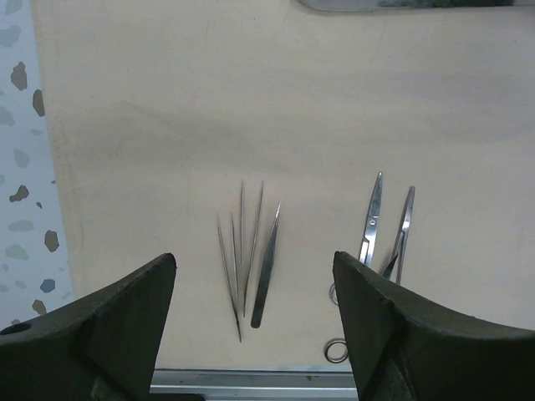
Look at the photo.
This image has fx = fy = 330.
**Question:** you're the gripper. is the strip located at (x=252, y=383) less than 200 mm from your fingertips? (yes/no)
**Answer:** No.

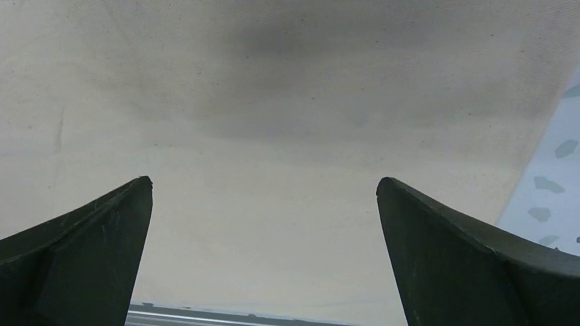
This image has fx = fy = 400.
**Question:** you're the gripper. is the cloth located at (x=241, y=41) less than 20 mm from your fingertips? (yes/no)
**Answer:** No.

